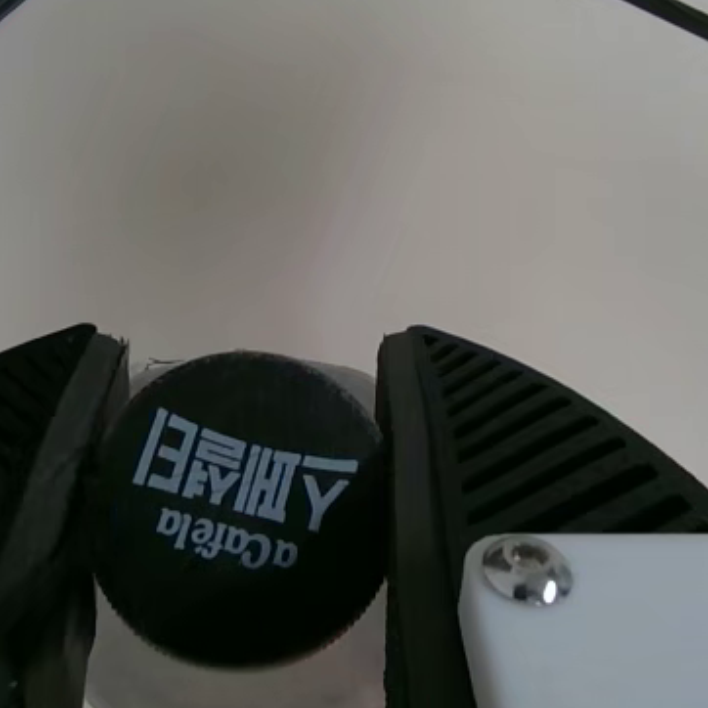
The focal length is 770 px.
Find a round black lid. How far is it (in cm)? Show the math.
Pixel: (237, 511)
Edge pixels: (236, 353), (236, 665)
Apparent size = 665 - 353 = 312 px
Real size ~ 3.9 cm
Depth = focal length * real size / apparent size = 770 * 3.9 / 312 = 9.6 cm
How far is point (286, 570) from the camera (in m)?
0.092
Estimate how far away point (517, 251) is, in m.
0.318
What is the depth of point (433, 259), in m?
0.313
